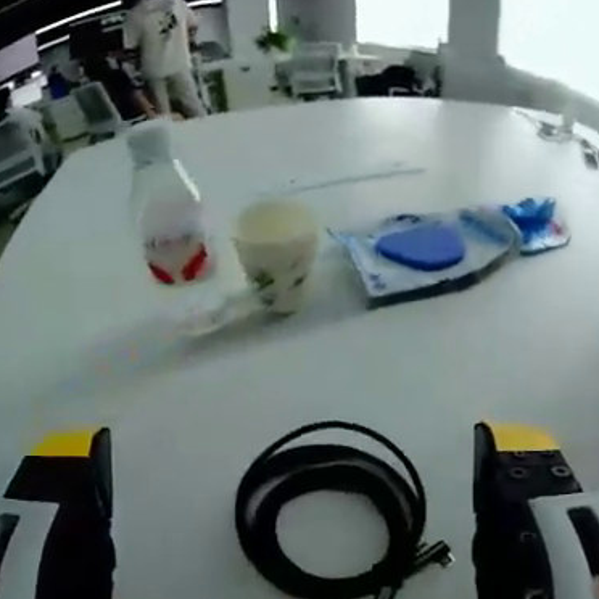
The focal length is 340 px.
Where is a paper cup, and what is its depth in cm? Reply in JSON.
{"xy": [276, 231], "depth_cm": 26.3}
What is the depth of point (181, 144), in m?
0.71
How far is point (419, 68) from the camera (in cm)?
222.4
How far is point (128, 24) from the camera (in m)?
1.76
